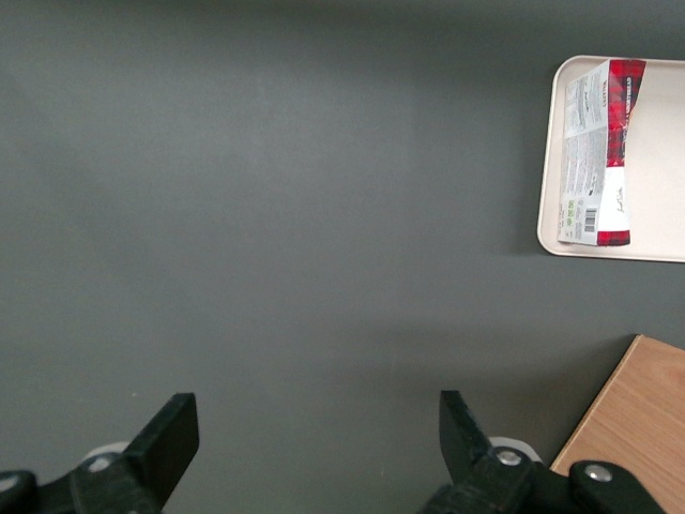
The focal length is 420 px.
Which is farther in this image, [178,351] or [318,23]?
[178,351]

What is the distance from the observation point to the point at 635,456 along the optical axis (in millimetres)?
499

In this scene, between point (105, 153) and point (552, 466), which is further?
point (552, 466)

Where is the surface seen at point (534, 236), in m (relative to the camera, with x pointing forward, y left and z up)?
(0.581, -0.265, 0.037)

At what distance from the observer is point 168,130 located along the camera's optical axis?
56.7 centimetres

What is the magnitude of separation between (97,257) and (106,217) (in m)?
0.058

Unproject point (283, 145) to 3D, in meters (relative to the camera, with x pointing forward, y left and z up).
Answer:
(0.568, 0.086, 0.161)

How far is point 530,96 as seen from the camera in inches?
22.04

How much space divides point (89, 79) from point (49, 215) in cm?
19.6

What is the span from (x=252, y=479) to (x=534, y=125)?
65.3 centimetres

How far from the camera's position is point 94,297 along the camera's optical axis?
0.593 m

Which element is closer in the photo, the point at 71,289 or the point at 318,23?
the point at 318,23

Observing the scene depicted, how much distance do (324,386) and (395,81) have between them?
0.437 meters

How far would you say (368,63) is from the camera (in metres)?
0.555

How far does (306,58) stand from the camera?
555 mm

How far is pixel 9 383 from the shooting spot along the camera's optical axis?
608mm

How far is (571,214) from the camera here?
55.7cm
